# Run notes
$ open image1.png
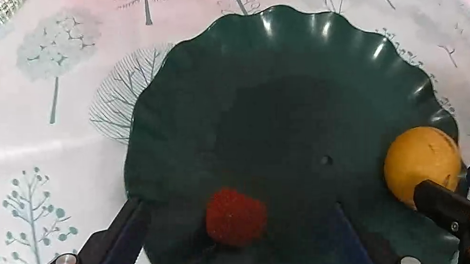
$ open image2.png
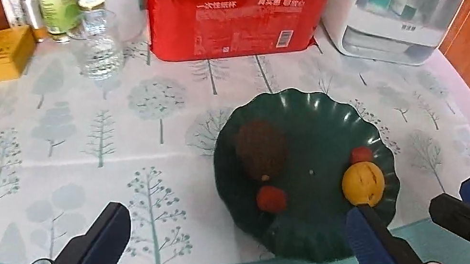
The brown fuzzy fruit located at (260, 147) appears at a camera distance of 320 mm.
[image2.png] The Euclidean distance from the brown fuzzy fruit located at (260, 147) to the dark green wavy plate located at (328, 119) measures 142 mm.
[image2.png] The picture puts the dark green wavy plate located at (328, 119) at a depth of 409 mm.
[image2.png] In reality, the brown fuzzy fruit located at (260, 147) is 58 mm wide.
